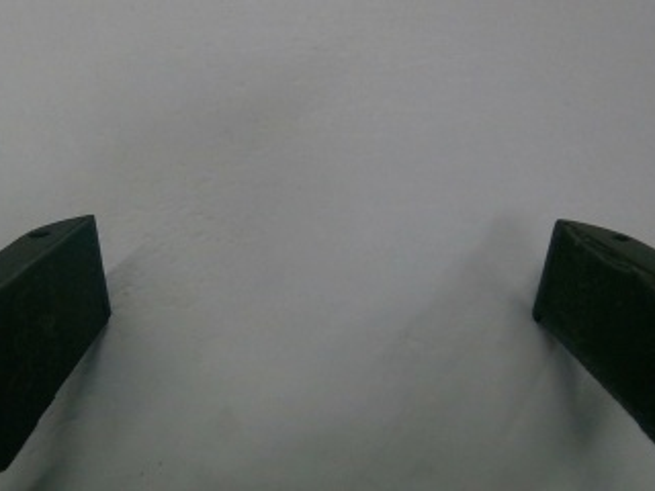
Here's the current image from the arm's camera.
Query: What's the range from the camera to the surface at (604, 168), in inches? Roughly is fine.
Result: Looks like 5 inches.
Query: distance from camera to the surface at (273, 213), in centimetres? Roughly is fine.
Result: Around 11 centimetres.
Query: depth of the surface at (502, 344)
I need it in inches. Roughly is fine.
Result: It's about 4 inches away.
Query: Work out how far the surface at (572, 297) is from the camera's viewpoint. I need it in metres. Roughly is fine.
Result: The surface at (572, 297) sits about 0.08 metres away.
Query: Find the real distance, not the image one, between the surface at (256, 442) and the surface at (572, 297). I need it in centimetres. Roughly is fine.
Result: Looks like 6 centimetres.
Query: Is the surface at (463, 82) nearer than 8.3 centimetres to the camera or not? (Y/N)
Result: N
